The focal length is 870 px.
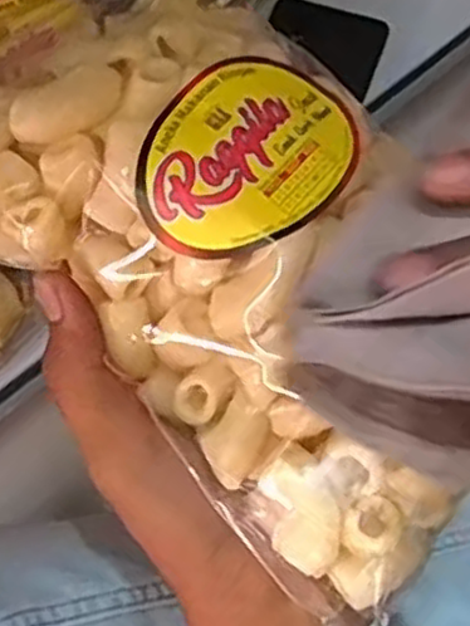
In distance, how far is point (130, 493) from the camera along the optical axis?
0.938 feet

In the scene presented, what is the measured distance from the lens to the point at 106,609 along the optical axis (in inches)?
14.31

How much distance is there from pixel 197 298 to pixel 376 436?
85mm

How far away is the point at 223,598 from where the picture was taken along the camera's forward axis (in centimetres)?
30.3

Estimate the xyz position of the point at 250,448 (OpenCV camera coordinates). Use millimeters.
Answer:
(5, 43, 280)

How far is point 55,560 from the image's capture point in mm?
375

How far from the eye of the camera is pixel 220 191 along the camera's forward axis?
0.274 meters

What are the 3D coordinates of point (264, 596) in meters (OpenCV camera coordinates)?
(0.010, 0.096, 0.301)

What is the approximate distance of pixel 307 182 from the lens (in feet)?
0.925

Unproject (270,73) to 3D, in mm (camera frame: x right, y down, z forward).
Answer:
(13, -85, 306)

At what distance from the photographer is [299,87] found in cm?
31.2

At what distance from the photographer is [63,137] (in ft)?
0.958

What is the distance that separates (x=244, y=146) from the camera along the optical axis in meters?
0.282
